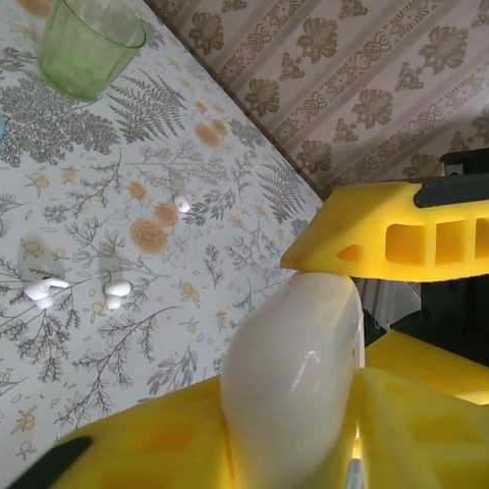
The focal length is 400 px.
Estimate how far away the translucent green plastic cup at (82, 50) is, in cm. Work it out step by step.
Real span ≈ 9.7 cm
Edge pixels: (39, 50), (139, 50)
Apparent span = 139 - 39 = 100 px
Distance = focal length * real span / apparent span = 400 * 9.7 / 100 = 38.8 cm
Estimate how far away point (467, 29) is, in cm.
57.4
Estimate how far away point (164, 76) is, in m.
0.558
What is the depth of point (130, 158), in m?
0.437
